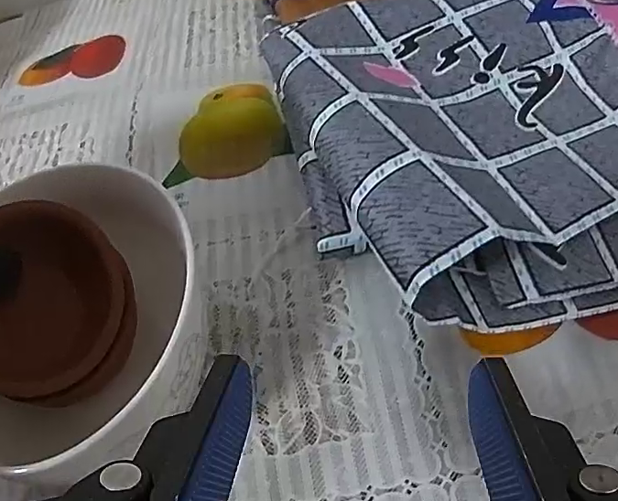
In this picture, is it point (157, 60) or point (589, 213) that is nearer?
point (589, 213)

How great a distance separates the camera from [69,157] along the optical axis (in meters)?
0.298

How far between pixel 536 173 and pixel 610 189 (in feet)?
0.103

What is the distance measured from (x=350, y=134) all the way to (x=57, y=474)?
151 mm

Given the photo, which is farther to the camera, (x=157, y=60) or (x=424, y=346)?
(x=157, y=60)

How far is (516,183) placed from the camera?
0.677 feet

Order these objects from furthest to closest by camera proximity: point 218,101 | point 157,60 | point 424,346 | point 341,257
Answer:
point 157,60 → point 218,101 → point 341,257 → point 424,346

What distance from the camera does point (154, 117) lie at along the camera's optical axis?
0.305m

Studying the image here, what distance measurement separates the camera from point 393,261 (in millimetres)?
170

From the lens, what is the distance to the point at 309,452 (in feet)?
0.632

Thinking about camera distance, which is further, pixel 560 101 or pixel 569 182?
pixel 560 101

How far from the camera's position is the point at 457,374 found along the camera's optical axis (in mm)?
201

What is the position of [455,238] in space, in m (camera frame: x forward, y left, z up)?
(0.163, -0.043, 0.004)

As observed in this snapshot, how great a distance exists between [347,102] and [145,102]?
6.09 inches

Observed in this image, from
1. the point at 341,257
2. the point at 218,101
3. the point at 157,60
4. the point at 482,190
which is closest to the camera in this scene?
the point at 482,190

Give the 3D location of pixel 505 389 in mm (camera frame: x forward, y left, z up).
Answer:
(91, -33, -24)

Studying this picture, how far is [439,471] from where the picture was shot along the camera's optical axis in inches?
7.13

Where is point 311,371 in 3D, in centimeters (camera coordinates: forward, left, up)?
(21.0, -0.1, -4.6)

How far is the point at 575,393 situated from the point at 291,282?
4.79 inches

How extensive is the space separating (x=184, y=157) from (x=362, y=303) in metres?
0.128

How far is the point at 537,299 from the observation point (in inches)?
7.49

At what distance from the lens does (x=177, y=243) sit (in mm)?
188
